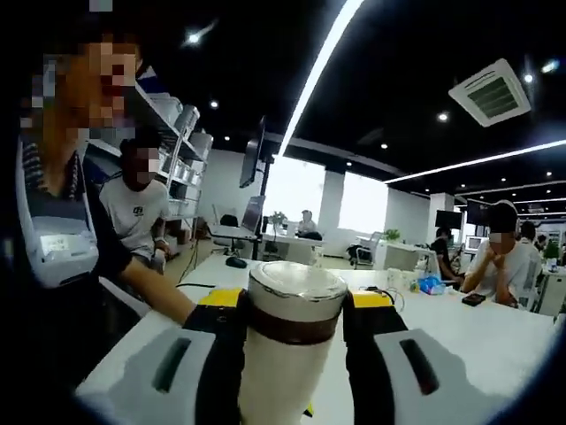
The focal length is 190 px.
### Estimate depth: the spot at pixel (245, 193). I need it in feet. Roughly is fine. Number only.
15

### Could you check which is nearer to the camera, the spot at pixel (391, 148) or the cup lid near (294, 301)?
cup lid near (294, 301)

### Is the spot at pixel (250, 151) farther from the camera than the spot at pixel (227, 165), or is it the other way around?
spot at pixel (227, 165)

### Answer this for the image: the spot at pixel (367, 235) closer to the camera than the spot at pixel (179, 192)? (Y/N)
N.

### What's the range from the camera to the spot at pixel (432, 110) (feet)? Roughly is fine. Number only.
6

